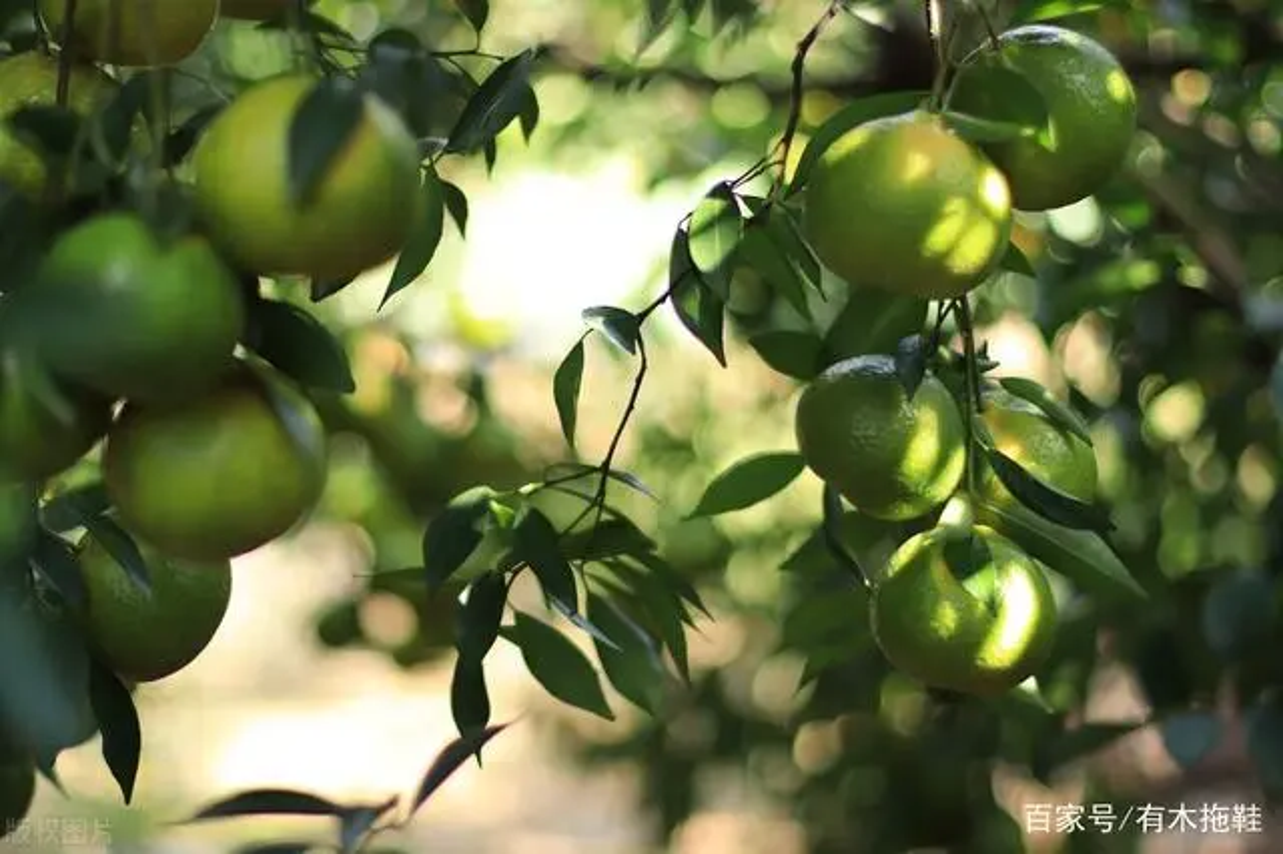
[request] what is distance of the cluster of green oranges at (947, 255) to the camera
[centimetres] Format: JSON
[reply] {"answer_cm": 93.6}
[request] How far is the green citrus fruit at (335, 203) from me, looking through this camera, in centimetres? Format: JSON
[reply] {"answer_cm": 84.8}
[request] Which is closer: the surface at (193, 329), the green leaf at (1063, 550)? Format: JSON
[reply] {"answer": "surface at (193, 329)"}
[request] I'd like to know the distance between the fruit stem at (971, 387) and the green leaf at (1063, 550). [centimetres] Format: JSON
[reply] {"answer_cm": 7.4}
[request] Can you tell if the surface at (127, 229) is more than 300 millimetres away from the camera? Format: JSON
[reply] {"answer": true}
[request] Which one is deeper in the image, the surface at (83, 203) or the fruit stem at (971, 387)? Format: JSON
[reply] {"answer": "fruit stem at (971, 387)"}
